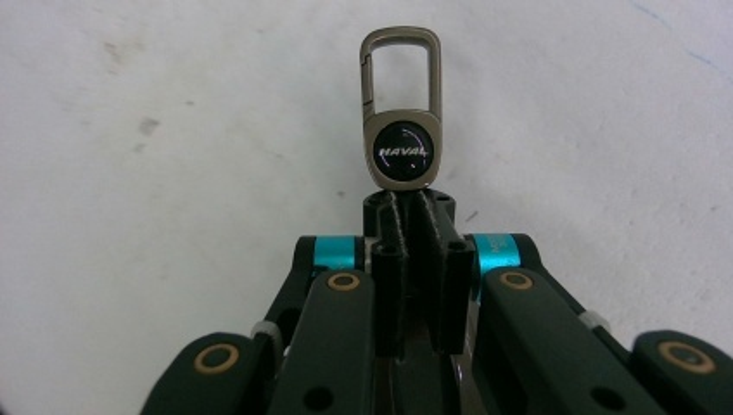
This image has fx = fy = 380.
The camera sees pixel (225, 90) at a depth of 5.4 in.
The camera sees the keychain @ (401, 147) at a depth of 3.4 in.
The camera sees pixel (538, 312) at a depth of 2.5 in.
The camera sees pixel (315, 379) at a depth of 2.0 in.
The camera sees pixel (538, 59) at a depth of 4.4 in.
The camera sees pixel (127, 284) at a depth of 6.1 in.
